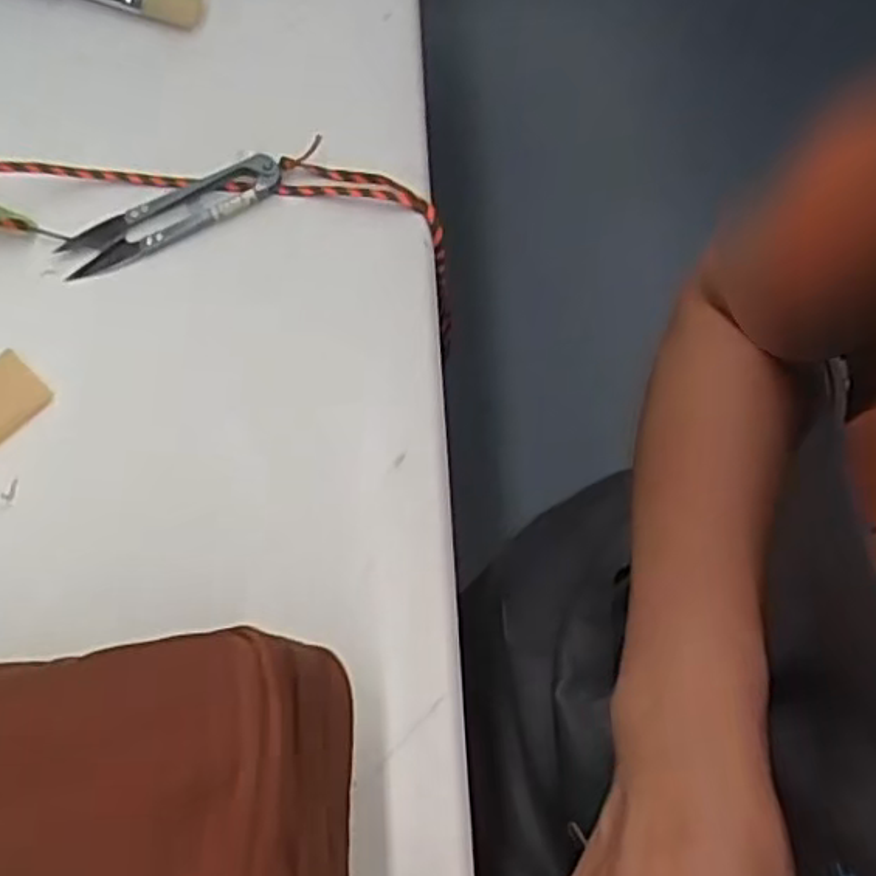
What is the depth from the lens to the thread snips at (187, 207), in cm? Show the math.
Opposite edges: (68, 274), (282, 176)
Actual size parallel to the image plane ~ 10.3 cm
Size in the image = sqrt((282 - 68)**2 + (274 - 176)**2) = 235 px
Focal length ~ 920 px
Distance from the camera = focal length * actual size / size in the image = 920 * 10.3 / 235 = 40.3 cm
